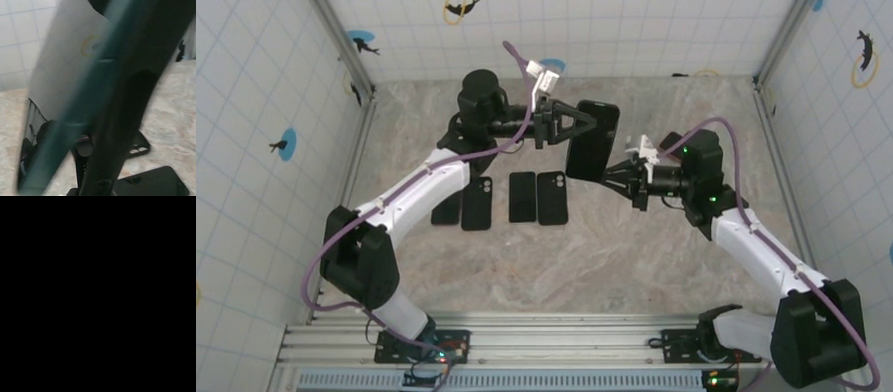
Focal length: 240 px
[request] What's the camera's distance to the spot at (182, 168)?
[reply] 16.5 inches.
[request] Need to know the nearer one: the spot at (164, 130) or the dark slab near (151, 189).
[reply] The dark slab near (151, 189).
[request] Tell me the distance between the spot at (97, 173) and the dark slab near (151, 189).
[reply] 13.5 inches.
